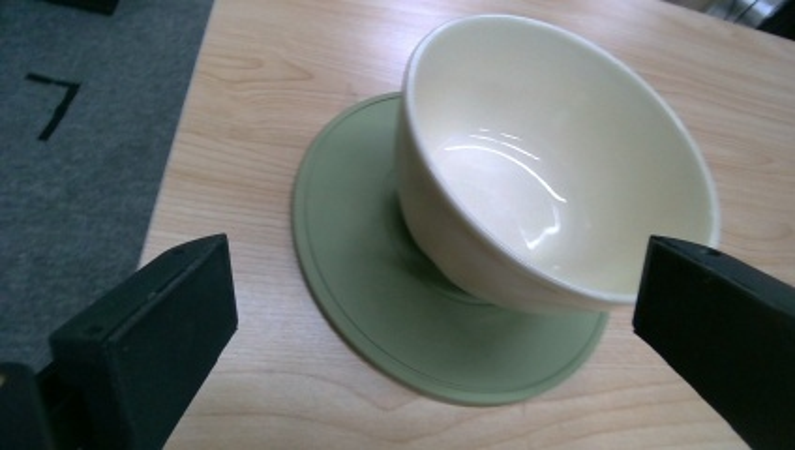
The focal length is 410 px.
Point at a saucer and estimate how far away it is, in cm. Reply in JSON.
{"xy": [375, 272], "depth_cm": 16.5}
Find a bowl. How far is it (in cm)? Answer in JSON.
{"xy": [552, 158], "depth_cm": 19.1}
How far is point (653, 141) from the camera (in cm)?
16.8
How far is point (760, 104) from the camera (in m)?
0.345
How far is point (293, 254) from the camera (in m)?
0.163
